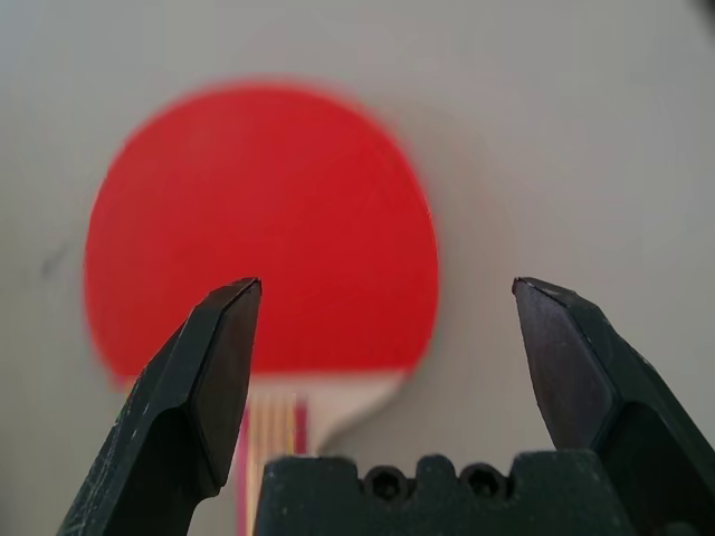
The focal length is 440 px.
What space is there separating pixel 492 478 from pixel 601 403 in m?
0.032

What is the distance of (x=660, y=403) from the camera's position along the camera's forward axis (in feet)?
0.241

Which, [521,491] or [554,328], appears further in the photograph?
[554,328]

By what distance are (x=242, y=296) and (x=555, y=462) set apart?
0.071 m

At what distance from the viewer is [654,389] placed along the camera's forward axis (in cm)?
7.6

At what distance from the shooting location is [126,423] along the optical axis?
66 mm

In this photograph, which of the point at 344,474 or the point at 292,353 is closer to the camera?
the point at 344,474

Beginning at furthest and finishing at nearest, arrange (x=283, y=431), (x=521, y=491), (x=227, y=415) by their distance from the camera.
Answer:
(x=283, y=431) > (x=227, y=415) > (x=521, y=491)

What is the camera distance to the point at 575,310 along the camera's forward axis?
0.312 ft

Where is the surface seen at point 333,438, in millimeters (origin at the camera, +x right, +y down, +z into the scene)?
(-7, 68, 175)

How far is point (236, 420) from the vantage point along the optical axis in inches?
3.62

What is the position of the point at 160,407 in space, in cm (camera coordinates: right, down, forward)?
(-3.0, 2.2, 6.9)

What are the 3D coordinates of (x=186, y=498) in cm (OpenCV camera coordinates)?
(-2.8, 4.0, 7.5)

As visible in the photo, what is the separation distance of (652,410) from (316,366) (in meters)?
0.121

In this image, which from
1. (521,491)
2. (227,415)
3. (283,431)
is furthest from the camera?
(283,431)

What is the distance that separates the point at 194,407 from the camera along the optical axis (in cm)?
7.1

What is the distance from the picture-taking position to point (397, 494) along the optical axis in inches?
2.40

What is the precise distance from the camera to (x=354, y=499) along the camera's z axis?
0.058m

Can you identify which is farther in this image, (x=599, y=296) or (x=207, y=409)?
(x=599, y=296)

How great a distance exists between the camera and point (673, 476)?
2.70 inches

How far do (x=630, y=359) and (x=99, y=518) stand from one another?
91mm

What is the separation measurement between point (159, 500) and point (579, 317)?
0.086m
